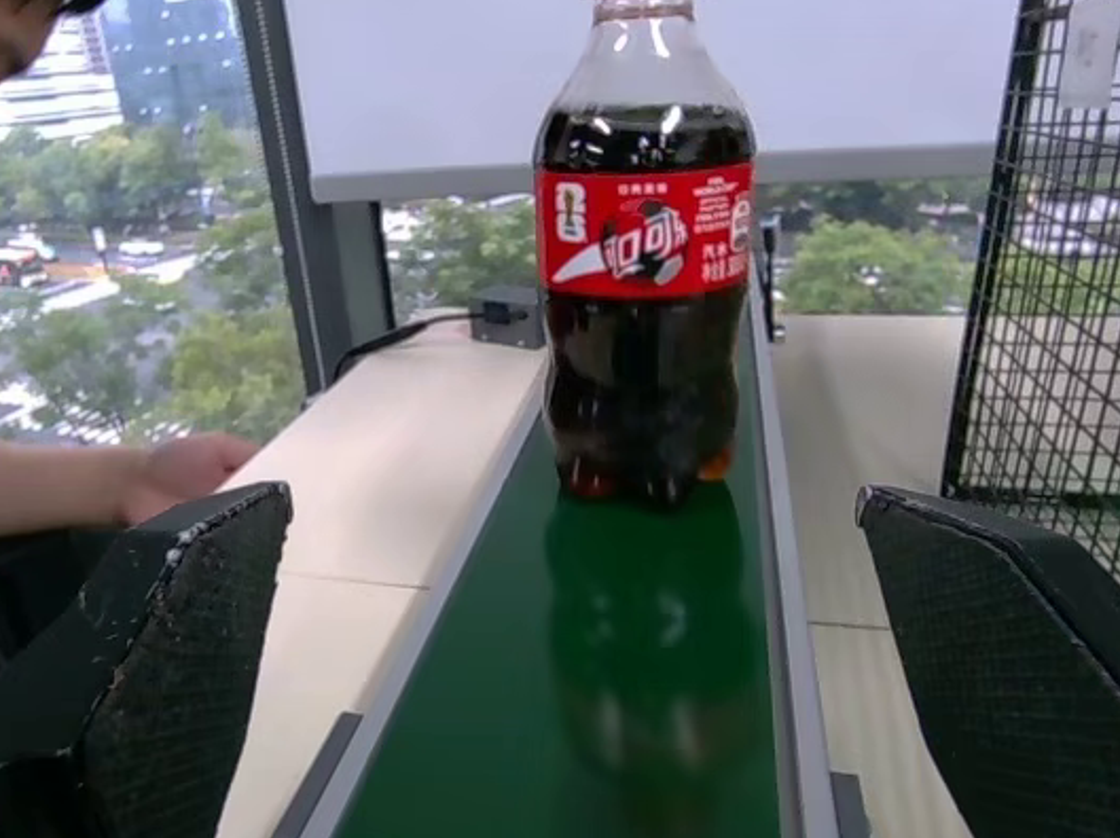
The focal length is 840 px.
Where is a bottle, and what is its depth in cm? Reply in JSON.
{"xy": [644, 149], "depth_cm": 21.7}
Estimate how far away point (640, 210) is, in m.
0.221
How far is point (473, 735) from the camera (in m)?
0.166
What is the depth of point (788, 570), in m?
0.207
